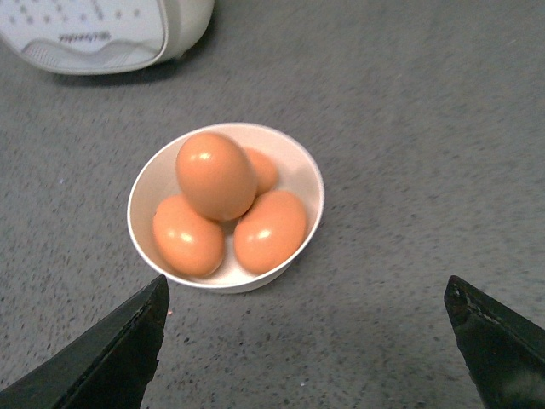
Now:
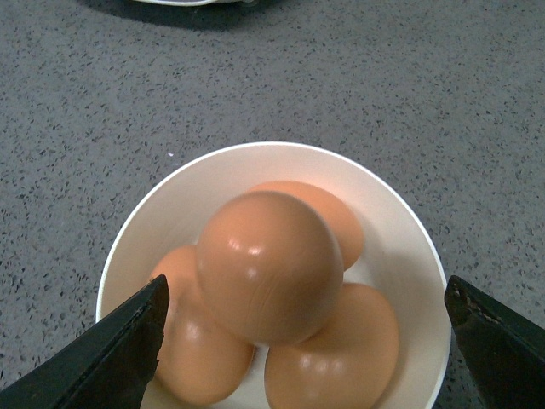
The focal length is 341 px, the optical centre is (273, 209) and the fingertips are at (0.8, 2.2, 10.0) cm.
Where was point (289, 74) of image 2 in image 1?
[216, 96]
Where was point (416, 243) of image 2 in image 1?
[305, 164]
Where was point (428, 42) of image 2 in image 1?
[305, 55]
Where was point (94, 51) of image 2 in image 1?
[78, 112]
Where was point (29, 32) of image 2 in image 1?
[28, 112]
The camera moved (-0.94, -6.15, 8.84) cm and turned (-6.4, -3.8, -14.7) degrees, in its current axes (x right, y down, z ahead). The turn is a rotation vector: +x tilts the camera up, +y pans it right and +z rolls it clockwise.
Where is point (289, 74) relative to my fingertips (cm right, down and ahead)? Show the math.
In image 1: (216, 96)
Lens distortion: small
Corrected for the turn = (216, 96) rotated by (6.4, 3.8, 14.7) degrees = (273, 45)
Disparity in y = 45 - 74 = -29 px
Pixels from centre = 45 - 209 = -164 px
Depth = (focal length * move down - pixels from centre * move ahead) / disparity = (341 * (-6.15) - (-164) * 8.84) / (-29) = (-2097.15 - (-1449.76)) / (-29) = -647.39 / (-29) = 22.3 cm
Right of the camera = (x - centre x) * depth / focal length = (289 - 273) * 22.3 / 341 = 1.0 cm
Down from the camera = (y - centre y) * depth / focal length = (74 - 209) * 22.3 / 341 = -8.8 cm
From the fingertips = (right, down, depth) - fingertips = (1.0, -8.8, 22.3) - (0.8, 2.2, 10.0) = (0.2, -11.0, 12.3) cm
Between the fingers? no
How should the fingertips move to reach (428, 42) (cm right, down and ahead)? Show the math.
In image 1: (305, 55)
Lens distortion: small
Corrected for the turn = (305, 55) rotated by (6.4, 3.8, 14.7) degrees = (376, 22)
Disparity in x = 376 - 428 = -52 px
Pixels from centre = 376 - 273 = 103 px
Depth = (focal length * move right - pixels from centre * move ahead) / disparity = (341 * (-0.94) - 103 * 8.84) / (-52) = (-320.54 - 910.52) / (-52) = -1231.06 / (-52) = 23.7 cm
Right of the camera ~ 11.0 cm
Down from the camera ~ -11.8 cm
From the fingertips = (right, down, depth) - fingertips = (11.0, -11.8, 23.7) - (0.8, 2.2, 10.0) = (10.2, -14.0, 13.7) cm
Between the fingers? no
